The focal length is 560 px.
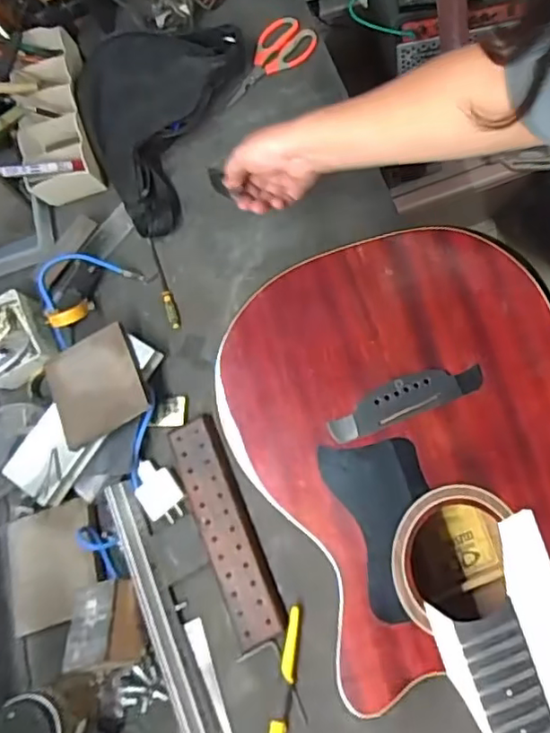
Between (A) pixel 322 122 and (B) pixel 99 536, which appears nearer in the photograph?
(A) pixel 322 122

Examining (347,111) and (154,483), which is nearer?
(347,111)

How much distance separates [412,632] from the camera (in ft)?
1.906

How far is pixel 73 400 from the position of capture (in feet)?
2.486

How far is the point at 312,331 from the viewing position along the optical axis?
2.073 feet

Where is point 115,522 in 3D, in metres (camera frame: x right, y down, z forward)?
(-0.171, 0.162, 0.749)

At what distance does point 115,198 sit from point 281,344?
1.282 feet

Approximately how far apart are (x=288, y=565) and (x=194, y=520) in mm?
122

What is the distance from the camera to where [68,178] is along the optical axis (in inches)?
31.44

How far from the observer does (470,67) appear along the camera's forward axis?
1.355 ft

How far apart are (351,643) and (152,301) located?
0.469 metres

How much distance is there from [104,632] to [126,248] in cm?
44.9

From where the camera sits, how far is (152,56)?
0.768 metres

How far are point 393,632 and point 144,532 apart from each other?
0.311m

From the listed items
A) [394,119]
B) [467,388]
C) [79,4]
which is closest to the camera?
[394,119]

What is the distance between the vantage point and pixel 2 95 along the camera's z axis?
827 millimetres

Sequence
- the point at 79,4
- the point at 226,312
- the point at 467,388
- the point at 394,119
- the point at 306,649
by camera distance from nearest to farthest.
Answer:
the point at 394,119
the point at 467,388
the point at 306,649
the point at 226,312
the point at 79,4

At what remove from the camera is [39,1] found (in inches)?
34.32

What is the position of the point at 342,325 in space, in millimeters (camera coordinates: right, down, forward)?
(78, -51, 631)

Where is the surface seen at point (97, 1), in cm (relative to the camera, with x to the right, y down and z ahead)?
(-28.2, -57.9, 84.1)

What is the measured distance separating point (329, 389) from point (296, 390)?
0.115ft

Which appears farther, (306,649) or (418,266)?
(306,649)

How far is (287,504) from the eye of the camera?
0.613 m
